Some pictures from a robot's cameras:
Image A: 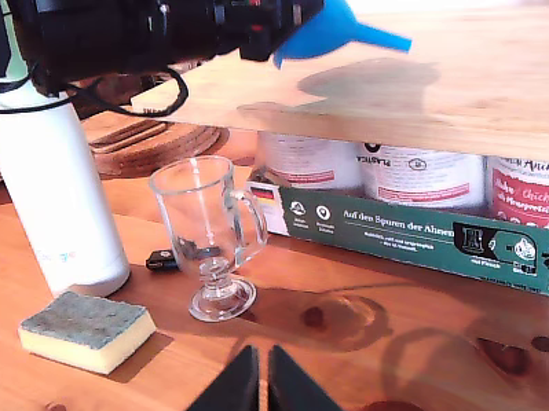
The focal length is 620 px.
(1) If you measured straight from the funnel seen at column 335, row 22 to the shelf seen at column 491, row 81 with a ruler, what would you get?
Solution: about 11.5cm
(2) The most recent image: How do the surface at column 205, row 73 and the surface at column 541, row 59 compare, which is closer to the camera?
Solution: the surface at column 541, row 59
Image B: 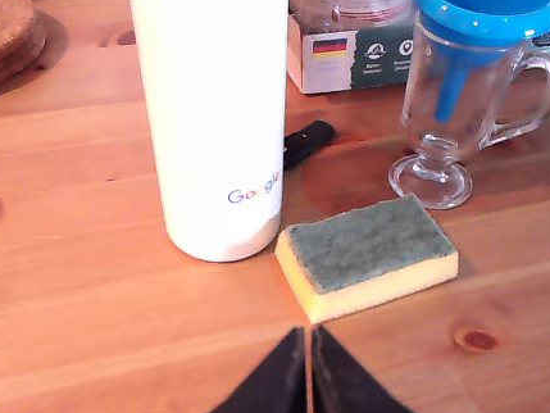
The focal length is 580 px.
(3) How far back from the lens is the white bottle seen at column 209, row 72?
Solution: about 25.0cm
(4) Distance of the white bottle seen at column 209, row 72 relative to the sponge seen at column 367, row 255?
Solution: about 12.1cm
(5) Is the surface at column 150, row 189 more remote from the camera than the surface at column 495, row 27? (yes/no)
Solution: yes
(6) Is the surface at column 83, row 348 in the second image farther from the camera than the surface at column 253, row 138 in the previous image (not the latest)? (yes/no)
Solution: no
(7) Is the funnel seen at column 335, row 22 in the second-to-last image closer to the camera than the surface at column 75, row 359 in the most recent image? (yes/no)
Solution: no
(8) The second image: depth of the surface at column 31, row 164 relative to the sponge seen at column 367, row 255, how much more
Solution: about 10.1cm
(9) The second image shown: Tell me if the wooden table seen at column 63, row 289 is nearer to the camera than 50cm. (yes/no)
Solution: yes
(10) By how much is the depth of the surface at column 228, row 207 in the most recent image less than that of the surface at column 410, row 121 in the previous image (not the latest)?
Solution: 9.3cm
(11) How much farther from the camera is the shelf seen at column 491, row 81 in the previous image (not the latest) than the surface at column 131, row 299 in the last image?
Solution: 11.8cm
